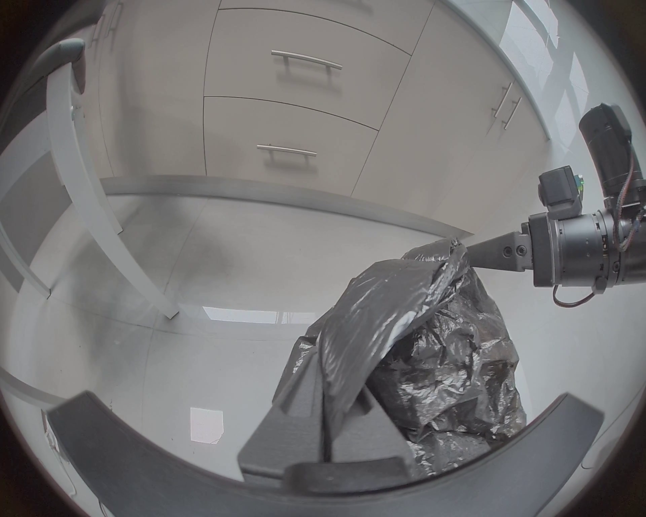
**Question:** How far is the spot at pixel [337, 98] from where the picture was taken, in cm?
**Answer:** 32.1 cm

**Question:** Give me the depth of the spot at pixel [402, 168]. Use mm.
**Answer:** 480 mm

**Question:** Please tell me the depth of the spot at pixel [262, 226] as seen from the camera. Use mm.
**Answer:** 515 mm

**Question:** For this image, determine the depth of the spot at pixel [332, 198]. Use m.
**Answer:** 0.610 m

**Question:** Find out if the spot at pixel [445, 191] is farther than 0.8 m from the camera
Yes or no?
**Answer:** no

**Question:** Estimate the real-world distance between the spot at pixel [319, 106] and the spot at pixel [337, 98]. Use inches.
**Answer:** 1.9 in

